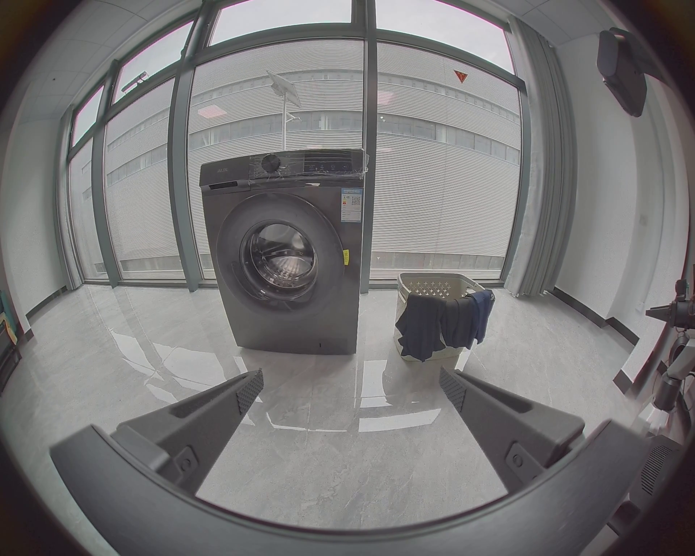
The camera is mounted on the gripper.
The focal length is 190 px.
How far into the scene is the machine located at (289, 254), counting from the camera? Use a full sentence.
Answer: The machine located at (289, 254) has a depth from the camera of 686 mm.
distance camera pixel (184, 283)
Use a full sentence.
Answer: From where the picture was taken, pixel (184, 283) is about 1430 mm away.
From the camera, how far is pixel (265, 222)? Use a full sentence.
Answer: The scene depth at pixel (265, 222) is 602 mm.
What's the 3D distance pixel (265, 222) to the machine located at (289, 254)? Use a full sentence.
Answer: distance from pixel (265, 222) to the machine located at (289, 254) is roughly 147 mm
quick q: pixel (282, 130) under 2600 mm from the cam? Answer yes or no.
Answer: Yes
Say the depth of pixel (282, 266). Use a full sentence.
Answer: The camera is separated from pixel (282, 266) by 719 mm.
